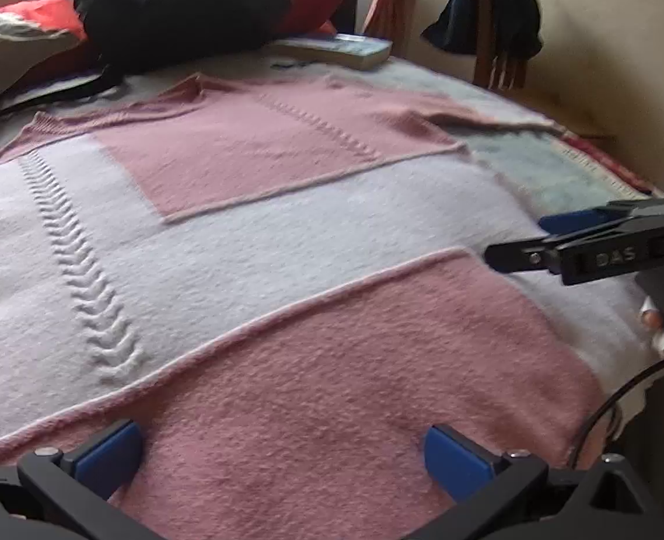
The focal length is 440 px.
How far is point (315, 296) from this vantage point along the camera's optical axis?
18.9 centimetres

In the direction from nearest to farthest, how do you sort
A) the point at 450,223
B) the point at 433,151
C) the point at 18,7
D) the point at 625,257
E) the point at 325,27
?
the point at 625,257
the point at 450,223
the point at 433,151
the point at 18,7
the point at 325,27

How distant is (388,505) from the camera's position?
125 millimetres

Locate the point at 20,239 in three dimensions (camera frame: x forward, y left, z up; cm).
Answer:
(20.4, 17.7, 2.3)

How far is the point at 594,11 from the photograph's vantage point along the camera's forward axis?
3.875 feet

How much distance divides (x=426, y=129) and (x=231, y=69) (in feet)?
1.142

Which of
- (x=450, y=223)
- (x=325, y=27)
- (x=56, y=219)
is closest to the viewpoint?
(x=56, y=219)

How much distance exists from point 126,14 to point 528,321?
62.1 centimetres

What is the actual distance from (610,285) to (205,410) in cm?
27.4

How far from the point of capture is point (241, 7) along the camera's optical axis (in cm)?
60.2

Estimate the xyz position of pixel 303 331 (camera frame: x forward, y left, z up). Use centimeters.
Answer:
(17.4, 1.2, -2.5)

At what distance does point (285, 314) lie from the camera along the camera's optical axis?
178mm

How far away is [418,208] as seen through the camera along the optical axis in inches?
10.99

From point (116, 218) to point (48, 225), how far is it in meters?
0.044

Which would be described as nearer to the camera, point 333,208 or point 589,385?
point 589,385

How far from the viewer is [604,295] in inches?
9.89

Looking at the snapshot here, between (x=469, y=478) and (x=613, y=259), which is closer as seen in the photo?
(x=469, y=478)

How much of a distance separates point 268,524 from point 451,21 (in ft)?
4.761

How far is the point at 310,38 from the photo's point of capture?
0.828m

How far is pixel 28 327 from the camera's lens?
0.501 feet

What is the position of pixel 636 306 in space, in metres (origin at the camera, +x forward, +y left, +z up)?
(0.253, -0.218, -0.018)

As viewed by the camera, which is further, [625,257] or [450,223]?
[450,223]

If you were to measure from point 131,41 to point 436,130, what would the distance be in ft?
1.479
